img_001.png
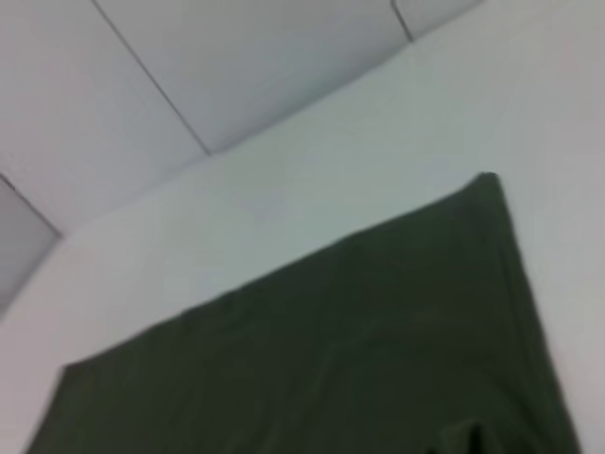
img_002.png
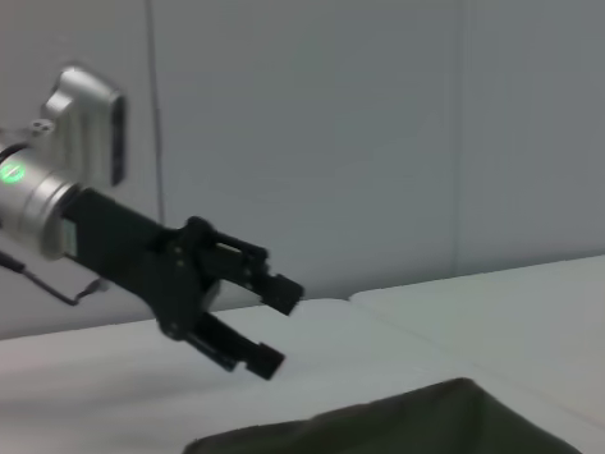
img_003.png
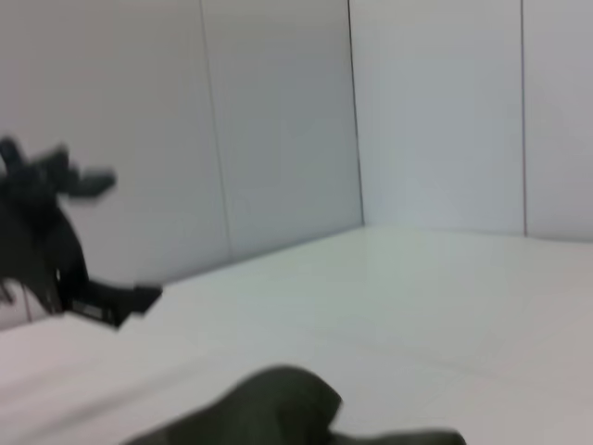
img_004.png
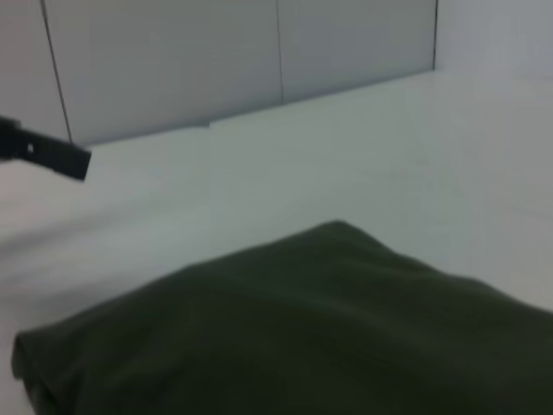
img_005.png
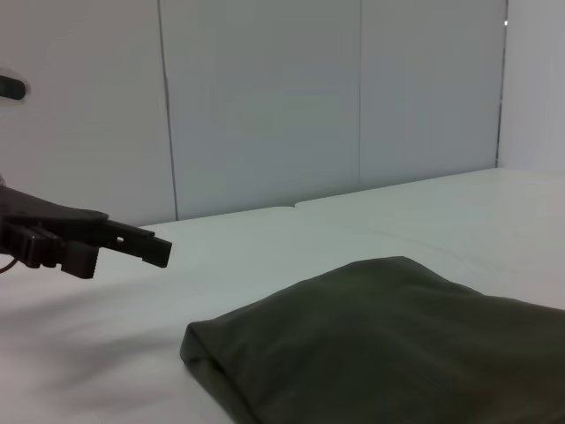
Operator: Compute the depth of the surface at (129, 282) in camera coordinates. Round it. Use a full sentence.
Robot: In this image, the depth of the surface at (129, 282) is roughly 60 centimeters.
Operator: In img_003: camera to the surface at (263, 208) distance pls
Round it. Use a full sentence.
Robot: By my estimate, the surface at (263, 208) is 118 centimeters from the camera.
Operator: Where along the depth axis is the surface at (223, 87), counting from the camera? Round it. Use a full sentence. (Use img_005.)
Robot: The camera is separated from the surface at (223, 87) by 89 centimeters.
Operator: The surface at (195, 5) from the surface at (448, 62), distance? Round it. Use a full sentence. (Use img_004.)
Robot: Measured in 3D, the distance from the surface at (195, 5) to the surface at (448, 62) is 61 centimeters.
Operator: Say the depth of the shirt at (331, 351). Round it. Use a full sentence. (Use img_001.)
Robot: The depth of the shirt at (331, 351) is 43 centimeters.
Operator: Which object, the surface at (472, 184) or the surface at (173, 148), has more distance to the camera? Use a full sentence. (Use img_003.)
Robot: Of the two, the surface at (472, 184) and the surface at (173, 148), the farther is the surface at (472, 184).
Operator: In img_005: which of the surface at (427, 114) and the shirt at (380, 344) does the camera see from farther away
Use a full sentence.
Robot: Of the surface at (427, 114) and the shirt at (380, 344), the more remote from the camera is the surface at (427, 114).
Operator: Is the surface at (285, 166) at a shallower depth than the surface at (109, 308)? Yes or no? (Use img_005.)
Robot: No.
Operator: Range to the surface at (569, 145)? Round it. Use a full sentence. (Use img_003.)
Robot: The surface at (569, 145) lies at roughly 104 centimeters from the camera.
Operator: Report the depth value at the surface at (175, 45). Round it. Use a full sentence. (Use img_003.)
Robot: In camera coordinates, the surface at (175, 45) has a depth of 100 centimeters.
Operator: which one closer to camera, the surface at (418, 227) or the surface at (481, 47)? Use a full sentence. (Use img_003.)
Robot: For the surface at (418, 227) versus the surface at (481, 47), closer to the camera is the surface at (481, 47).
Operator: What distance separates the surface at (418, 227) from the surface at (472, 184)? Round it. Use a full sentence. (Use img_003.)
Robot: distance from the surface at (418, 227) to the surface at (472, 184) is roughly 17 centimeters
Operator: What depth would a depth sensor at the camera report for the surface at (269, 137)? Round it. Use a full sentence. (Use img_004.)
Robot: Looking through the camera, the surface at (269, 137) is about 83 centimeters away.
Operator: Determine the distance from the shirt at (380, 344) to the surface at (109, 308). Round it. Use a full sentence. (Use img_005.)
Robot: Going straight from the shirt at (380, 344) to the surface at (109, 308) covers 27 centimeters.
